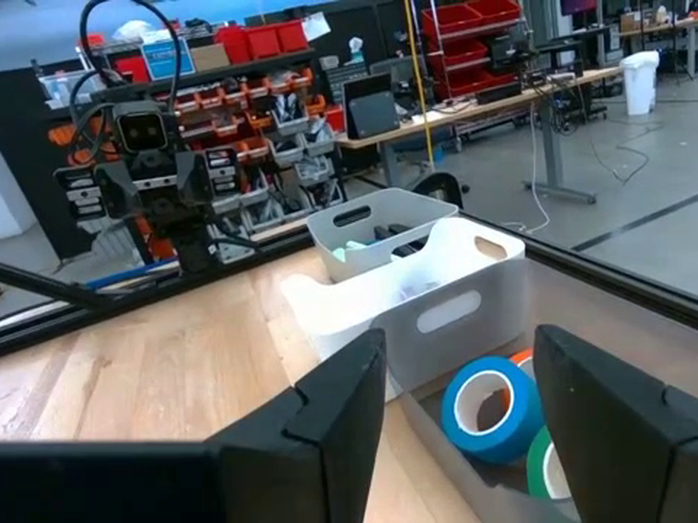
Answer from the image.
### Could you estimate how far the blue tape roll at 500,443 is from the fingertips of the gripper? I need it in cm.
18.6

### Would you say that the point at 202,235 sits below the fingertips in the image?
no

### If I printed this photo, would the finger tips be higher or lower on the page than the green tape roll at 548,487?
higher

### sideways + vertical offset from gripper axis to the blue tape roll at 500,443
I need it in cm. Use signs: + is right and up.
[4.0, -13.6]

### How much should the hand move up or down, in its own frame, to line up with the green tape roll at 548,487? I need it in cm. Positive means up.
-13.2

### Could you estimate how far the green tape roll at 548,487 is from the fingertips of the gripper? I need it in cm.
16.7

